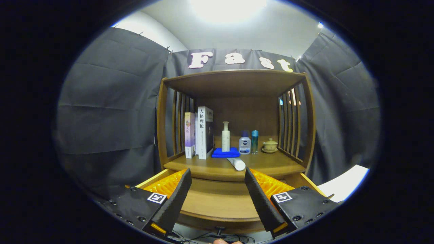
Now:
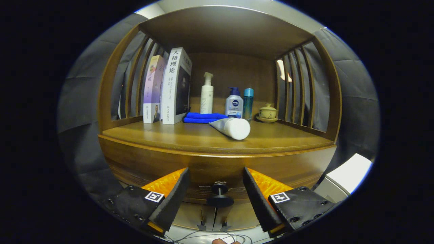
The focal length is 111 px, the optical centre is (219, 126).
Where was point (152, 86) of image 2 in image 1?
[189, 136]
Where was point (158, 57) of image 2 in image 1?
[190, 113]
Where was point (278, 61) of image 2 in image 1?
[280, 99]
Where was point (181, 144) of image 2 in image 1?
[210, 172]
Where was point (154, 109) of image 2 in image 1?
[192, 149]
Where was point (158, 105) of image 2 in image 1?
[194, 146]
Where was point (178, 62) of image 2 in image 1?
[204, 119]
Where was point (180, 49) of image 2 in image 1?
[204, 108]
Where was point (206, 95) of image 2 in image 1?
[225, 138]
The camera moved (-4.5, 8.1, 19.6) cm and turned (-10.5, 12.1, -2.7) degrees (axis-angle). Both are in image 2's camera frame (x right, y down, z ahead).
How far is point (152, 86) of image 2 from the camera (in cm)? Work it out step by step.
Same point in image 1: (189, 136)
Lens distortion: too large to triangulate
Depth ≈ 24.6 cm
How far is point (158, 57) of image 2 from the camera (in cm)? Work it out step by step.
Same point in image 1: (190, 113)
Lens distortion: too large to triangulate
Depth ≈ 22.9 cm
